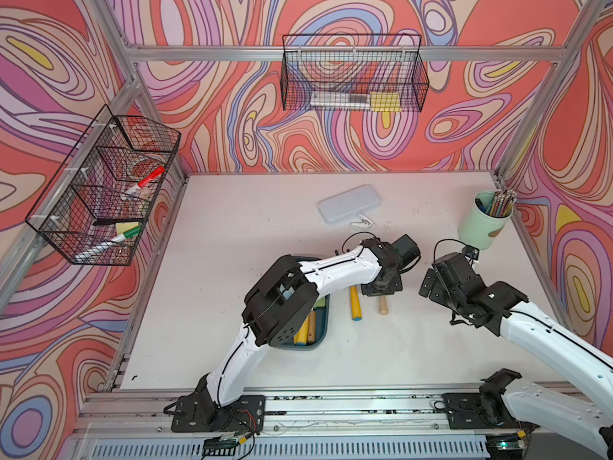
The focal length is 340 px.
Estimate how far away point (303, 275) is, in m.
0.551
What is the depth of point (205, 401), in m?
0.659
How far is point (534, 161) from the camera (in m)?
1.091
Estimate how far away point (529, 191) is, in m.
1.109
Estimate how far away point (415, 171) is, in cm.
127.1
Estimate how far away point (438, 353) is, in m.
0.838
